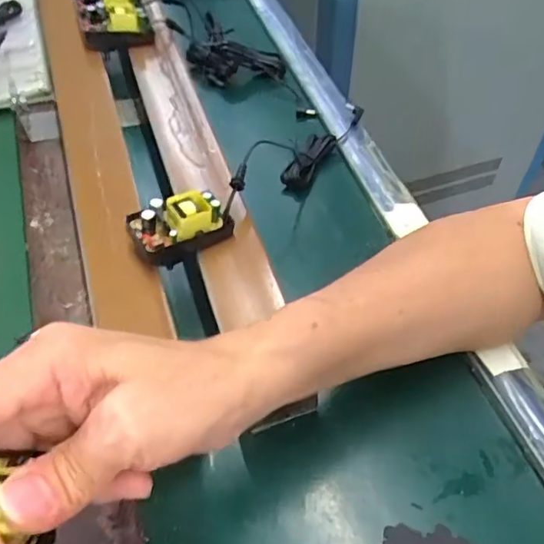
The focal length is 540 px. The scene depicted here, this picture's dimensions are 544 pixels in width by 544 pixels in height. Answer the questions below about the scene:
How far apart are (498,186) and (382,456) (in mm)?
1266

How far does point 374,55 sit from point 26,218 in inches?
29.75

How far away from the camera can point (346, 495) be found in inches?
13.38

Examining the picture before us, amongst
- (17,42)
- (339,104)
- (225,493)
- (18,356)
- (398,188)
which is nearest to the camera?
(18,356)

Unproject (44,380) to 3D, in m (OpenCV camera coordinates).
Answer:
(-0.091, 0.044, 0.220)

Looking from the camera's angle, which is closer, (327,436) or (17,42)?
(327,436)

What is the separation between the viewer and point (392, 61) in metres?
1.048

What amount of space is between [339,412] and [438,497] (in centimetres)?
8.5

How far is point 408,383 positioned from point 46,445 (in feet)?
0.810

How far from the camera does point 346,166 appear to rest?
54.0 centimetres

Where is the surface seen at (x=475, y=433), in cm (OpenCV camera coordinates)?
(14.0, 11.1, 36.1)

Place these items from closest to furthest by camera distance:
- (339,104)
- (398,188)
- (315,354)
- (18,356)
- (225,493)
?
(18,356)
(315,354)
(225,493)
(398,188)
(339,104)

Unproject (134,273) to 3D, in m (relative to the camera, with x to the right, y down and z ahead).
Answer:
(-0.098, 0.001, 0.393)

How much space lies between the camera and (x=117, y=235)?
419 millimetres

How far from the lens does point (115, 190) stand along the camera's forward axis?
44.6 cm

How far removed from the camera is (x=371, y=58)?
1036 mm

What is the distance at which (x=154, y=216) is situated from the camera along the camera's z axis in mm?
386

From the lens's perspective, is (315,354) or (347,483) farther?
(347,483)

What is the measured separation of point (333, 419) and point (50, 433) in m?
0.195

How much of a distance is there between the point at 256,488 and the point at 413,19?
2.841ft

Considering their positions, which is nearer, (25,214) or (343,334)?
(343,334)

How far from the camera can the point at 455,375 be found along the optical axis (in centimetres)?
38.5

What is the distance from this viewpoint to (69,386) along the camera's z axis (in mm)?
224
